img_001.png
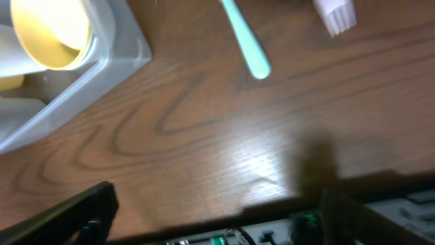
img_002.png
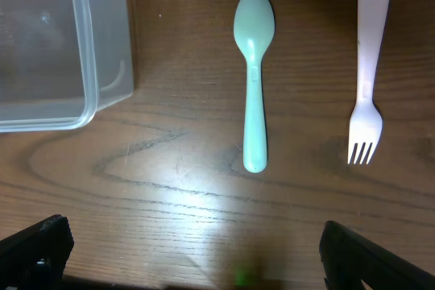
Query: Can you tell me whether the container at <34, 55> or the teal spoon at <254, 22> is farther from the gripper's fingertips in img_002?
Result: The container.
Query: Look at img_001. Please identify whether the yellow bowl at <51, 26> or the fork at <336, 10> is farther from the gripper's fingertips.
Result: The yellow bowl.
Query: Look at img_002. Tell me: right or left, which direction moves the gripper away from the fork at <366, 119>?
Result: Left.
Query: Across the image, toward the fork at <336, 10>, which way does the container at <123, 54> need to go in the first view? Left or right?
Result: Right.
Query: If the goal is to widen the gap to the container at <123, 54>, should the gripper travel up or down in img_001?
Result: Down.
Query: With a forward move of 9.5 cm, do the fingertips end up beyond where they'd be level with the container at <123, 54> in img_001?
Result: No.
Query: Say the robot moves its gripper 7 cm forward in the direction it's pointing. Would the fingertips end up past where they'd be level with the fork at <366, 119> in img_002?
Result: No.
